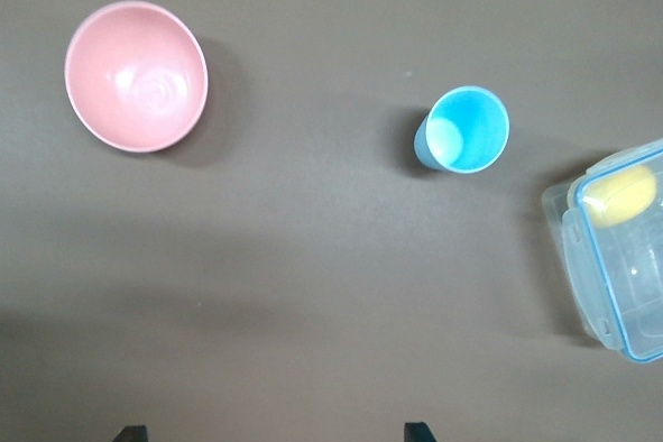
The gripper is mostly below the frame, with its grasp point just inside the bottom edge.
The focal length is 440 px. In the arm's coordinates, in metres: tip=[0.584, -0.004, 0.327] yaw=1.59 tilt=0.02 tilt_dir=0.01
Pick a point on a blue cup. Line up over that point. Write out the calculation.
Blue cup: pixel (462, 135)
Spot straight below the gripper: (294, 285)
Error right in the picture ~ 0.181 m
Error up in the picture ~ 0.162 m
Picture right, in the arm's axes = (cos(yaw), sin(yaw)) = (cos(1.59), sin(1.59)) = (-0.019, 1.000)
Picture up, in the arm's axes = (-sin(yaw), cos(yaw)) = (-1.000, -0.019)
Move = error right * picture right + error up * picture up = 0.181 * (-0.019, 1.000) + 0.162 * (-1.000, -0.019) = (-0.165, 0.178) m
Target = tip + move = (0.584, -0.004) + (-0.165, 0.178) = (0.419, 0.174) m
Length of the move = sqrt((-0.165)**2 + 0.178**2) = 0.243 m
Lined up before the move (within 0.02 m)? 0.243 >= 0.02, so no
